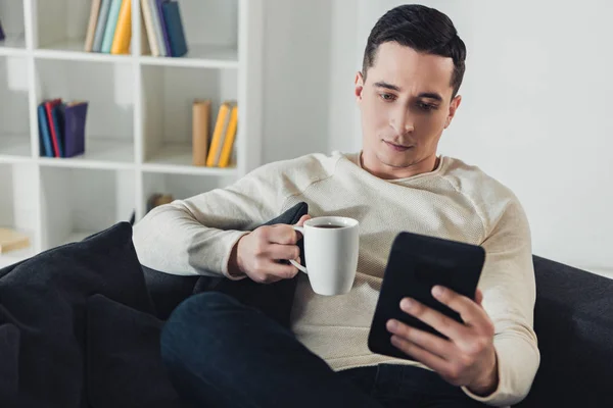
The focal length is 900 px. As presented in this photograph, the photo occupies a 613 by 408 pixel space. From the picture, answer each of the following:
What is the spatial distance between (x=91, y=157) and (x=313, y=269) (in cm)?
191

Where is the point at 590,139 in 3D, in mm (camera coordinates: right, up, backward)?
(947, 217, -2990)

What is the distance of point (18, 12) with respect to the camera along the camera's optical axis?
3.30 metres

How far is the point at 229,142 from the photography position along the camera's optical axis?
309 cm

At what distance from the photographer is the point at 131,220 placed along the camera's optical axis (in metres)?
3.28

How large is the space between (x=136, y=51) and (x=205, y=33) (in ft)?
1.30

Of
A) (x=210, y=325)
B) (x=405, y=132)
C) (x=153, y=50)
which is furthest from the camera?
(x=153, y=50)

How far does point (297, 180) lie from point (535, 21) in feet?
4.85

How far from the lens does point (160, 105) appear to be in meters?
3.33

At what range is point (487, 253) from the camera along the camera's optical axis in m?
1.69

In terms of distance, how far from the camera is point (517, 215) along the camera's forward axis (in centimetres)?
177

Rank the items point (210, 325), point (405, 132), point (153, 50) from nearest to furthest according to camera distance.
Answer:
1. point (210, 325)
2. point (405, 132)
3. point (153, 50)

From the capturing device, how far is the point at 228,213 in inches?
71.4

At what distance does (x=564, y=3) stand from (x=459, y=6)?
0.34 m

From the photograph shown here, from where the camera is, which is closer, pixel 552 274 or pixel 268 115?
pixel 552 274

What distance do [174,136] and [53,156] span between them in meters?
0.48

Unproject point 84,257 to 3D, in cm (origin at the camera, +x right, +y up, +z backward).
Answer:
(-38, -9, -155)

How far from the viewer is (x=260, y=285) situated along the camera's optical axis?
166cm

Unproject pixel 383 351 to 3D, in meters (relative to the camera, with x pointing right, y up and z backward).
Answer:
(0.12, -0.22, -1.34)

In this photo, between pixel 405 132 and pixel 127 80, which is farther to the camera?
pixel 127 80

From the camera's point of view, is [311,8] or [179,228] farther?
[311,8]

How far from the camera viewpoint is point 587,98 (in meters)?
2.97

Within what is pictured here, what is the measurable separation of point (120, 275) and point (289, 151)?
5.98 feet
